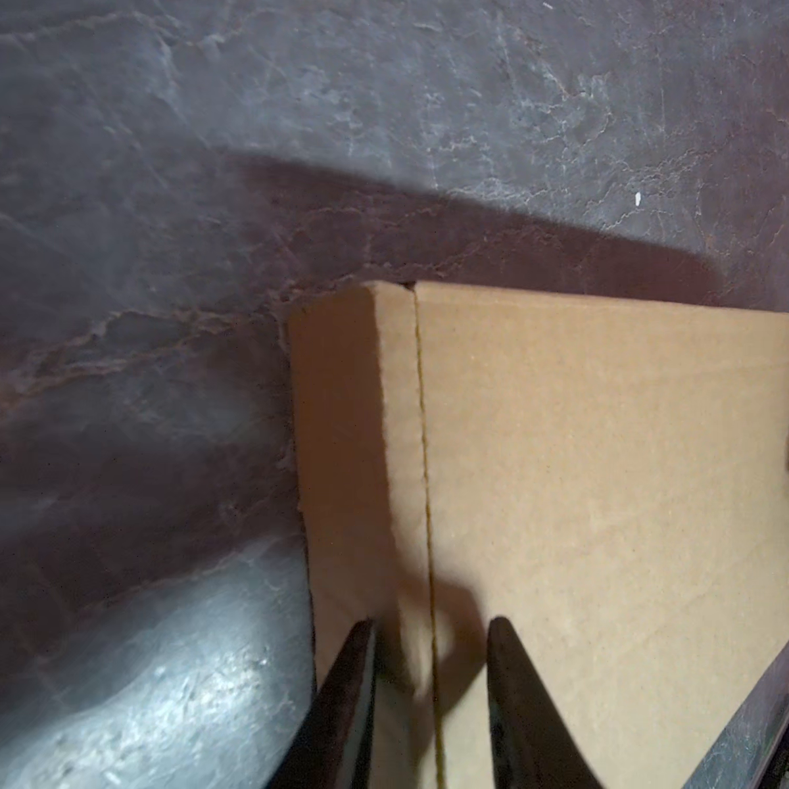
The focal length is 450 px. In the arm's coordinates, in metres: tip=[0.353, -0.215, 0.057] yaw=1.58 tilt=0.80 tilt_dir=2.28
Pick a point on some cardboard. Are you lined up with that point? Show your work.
Cardboard: pixel (553, 455)
Going straight down, the gripper lands at: (418, 641)
Offset right in the image ~ 0.043 m
Offset up in the image ~ 0.035 m
Image right, in the arm's axes = (cos(yaw), sin(yaw)) = (cos(1.58), sin(1.58)) = (-0.009, 1.000)
Image up, in the arm's axes = (-sin(yaw), cos(yaw)) = (-1.000, -0.009)
Move = offset right * image right + offset up * image up = 0.043 * (-0.009, 1.000) + 0.035 * (-1.000, -0.009) = (-0.035, 0.043) m
New position = tip + move = (0.353, -0.215) + (-0.035, 0.043) = (0.318, -0.172) m
Distance to move = sqrt((-0.035)**2 + 0.043**2) = 0.055 m
Lined up (within 0.02 m)? 0.055 >= 0.02, so no
